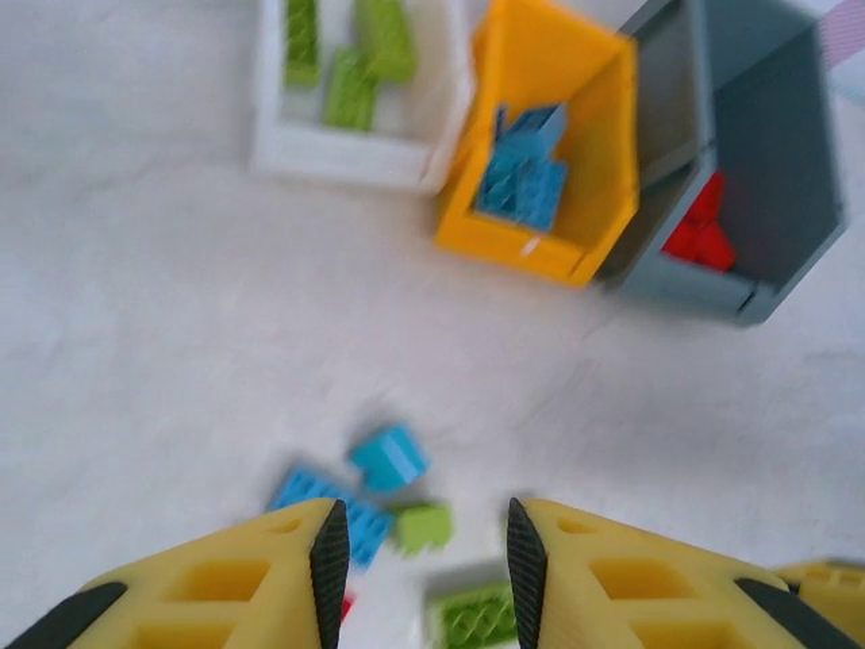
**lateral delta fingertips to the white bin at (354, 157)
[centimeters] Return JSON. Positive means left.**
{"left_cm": 4.2}

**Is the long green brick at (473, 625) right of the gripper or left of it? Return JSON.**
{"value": "right"}

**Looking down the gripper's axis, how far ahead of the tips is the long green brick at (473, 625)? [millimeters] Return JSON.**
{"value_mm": 132}

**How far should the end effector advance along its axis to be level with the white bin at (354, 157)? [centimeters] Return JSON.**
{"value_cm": 26.2}

